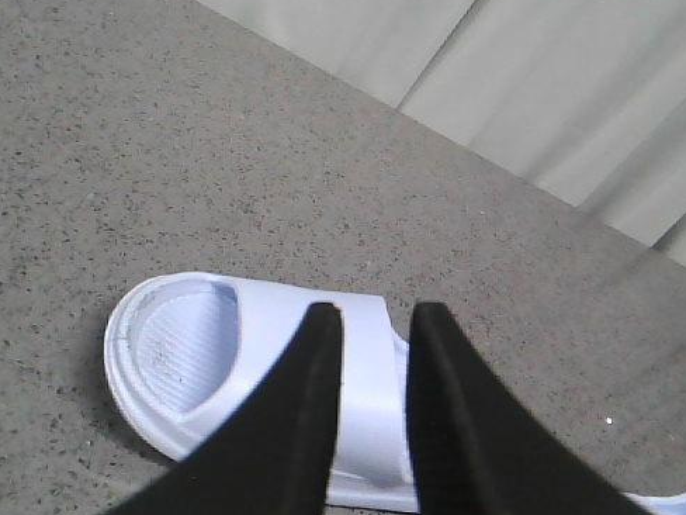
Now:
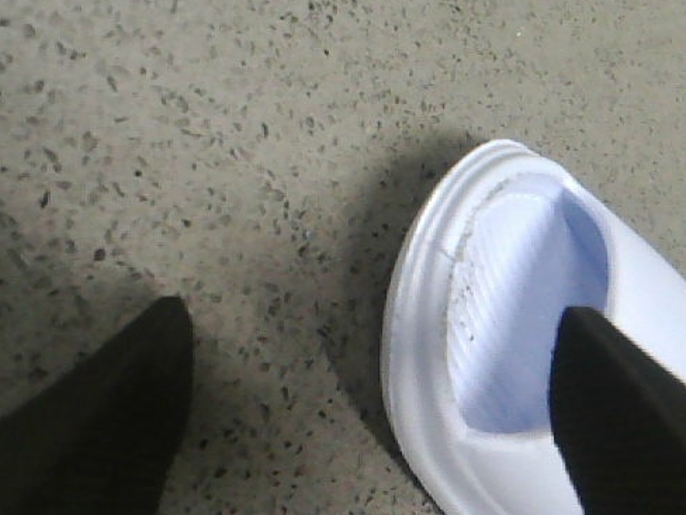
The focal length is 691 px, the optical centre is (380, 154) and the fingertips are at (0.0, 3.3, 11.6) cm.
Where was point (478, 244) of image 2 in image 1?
[159, 332]
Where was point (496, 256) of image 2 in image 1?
[181, 333]
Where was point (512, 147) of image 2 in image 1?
[160, 275]
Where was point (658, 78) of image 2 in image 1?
[291, 196]
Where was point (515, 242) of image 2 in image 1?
[194, 322]
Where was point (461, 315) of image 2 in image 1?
[164, 370]
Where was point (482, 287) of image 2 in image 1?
[177, 352]
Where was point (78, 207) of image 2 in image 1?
out of view
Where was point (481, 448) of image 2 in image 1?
[191, 417]
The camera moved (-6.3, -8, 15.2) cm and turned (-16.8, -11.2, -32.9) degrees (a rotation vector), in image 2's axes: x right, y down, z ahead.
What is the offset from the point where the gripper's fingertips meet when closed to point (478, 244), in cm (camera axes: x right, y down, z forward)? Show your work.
In image 1: (159, 332)
Lens distortion: small
Without the rotation = (159, 332) rotated by (16.8, 11.2, 32.9) degrees = (294, 29)
Disparity in y = 29 - 244 = -215 px
Pixels from centre = 29 - 154 = -125 px
Depth = (focal length × move down - pixels from centre × move ahead) / disparity = (691 × (-8) - (-125) × 15.2) / (-215) = (-5528 - (-1900)) / (-215) = -3628 / (-215) = 16.9 cm
Right of the camera = (x - centre x) × depth / focal length = (478 - 380) × 16.9 / 691 = 2.4 cm
Down from the camera = (y - centre y) × depth / focal length = (244 - 154) × 16.9 / 691 = 2.2 cm
Offset = (right, down, depth) - fingertips = (2.4, 2.2, 16.9) - (0.0, 3.3, 11.6) = (2.4, -1.1, 5.3) cm
Is that point where the fingertips would close? no
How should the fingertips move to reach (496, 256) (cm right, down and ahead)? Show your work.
In image 1: (181, 333)
Lens distortion: small
Without the rotation = (181, 333) rotated by (16.8, 11.2, 32.9) degrees = (311, 42)
Disparity in y = 42 - 256 = -214 px
Pixels from centre = 42 - 154 = -112 px
Depth = (focal length × move down - pixels from centre × move ahead) / disparity = (691 × (-8) - (-112) × 15.2) / (-214) = (-5528 - (-1702.4)) / (-214) = -3825.6 / (-214) = 17.9 cm
Right of the camera = (x - centre x) × depth / focal length = (496 - 380) × 17.9 / 691 = 3.0 cm
Down from the camera = (y - centre y) × depth / focal length = (256 - 154) × 17.9 / 691 = 2.6 cm
Offset = (right, down, depth) - fingertips = (3.0, 2.6, 17.9) - (0.0, 3.3, 11.6) = (3.0, -0.7, 6.3) cm
Is that point where the fingertips would close? no
